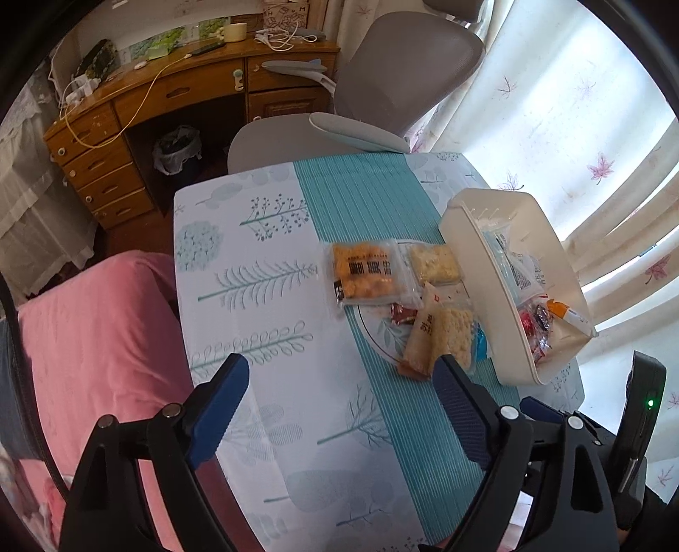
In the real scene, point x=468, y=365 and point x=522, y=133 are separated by 20 inches, point to point.
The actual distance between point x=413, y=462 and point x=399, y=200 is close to 16 inches.
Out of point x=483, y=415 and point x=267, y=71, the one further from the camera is point x=267, y=71.
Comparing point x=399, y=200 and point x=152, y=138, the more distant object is point x=152, y=138.
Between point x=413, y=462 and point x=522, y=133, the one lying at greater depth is point x=522, y=133.
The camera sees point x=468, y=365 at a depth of 12 inches.
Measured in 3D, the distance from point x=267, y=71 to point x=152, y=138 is 28 inches.
